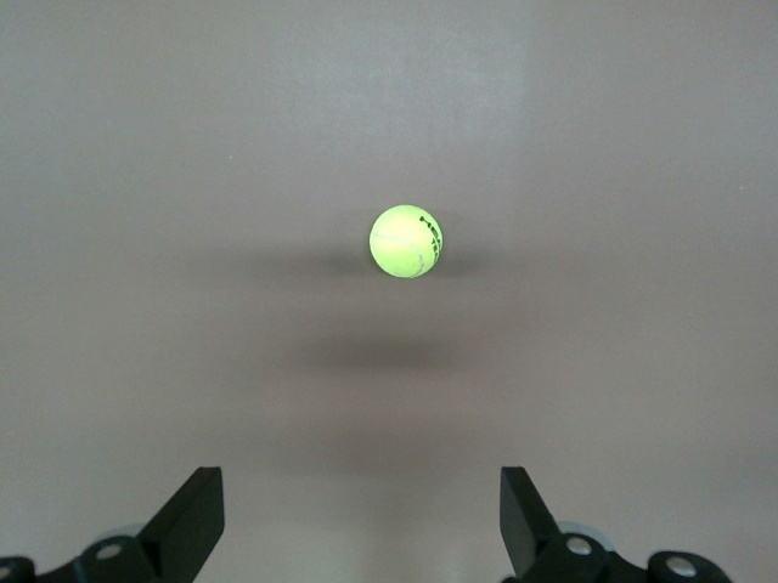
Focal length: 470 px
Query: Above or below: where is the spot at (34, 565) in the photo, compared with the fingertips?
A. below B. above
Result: A
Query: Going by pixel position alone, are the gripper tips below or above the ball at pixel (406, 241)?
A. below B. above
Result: A
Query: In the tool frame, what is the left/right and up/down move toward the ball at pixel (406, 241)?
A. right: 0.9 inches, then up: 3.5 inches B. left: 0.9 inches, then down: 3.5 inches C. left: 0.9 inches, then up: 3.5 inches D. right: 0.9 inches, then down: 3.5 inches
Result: A
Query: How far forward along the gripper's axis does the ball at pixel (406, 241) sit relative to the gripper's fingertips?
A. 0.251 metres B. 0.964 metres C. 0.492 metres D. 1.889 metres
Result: A
